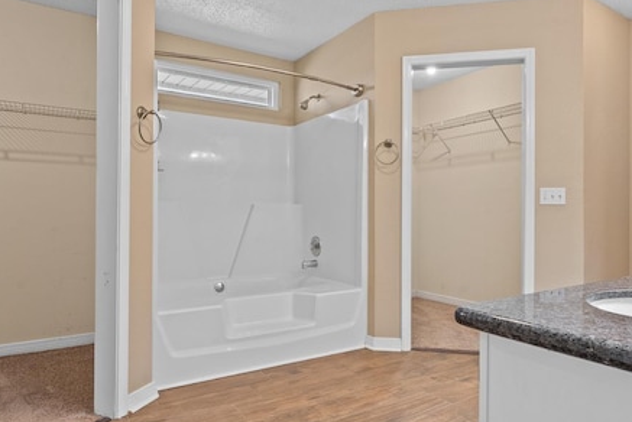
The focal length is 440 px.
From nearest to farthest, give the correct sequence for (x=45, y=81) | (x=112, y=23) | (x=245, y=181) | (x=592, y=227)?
(x=112, y=23) → (x=592, y=227) → (x=45, y=81) → (x=245, y=181)

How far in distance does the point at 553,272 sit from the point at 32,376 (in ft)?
10.9

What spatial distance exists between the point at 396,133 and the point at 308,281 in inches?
56.2

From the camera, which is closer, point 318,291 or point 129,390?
point 129,390

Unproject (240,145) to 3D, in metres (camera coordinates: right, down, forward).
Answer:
(-0.66, -0.59, 4.05)

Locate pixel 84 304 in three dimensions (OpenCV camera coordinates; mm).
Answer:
(-1730, 707, 3487)

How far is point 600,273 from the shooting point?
9.53ft

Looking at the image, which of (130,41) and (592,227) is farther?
(592,227)

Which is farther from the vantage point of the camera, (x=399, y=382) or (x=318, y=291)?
(x=318, y=291)

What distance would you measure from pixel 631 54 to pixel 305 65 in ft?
8.78

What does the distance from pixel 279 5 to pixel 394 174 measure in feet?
4.81

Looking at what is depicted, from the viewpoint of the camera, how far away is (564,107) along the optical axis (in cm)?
280

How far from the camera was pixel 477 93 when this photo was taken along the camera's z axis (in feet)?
14.1

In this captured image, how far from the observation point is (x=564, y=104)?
9.18 ft

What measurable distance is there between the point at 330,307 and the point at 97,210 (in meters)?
1.60

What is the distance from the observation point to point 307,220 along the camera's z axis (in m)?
4.05

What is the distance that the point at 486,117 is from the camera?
13.7 feet

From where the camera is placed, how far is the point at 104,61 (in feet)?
7.26

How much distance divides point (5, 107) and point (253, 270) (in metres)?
2.13

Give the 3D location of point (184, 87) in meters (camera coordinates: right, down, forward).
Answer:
(-1.11, -1.06, 3.91)

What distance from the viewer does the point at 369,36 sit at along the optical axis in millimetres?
3264

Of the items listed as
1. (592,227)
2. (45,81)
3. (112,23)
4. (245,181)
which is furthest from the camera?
(245,181)

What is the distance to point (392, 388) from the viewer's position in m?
2.44
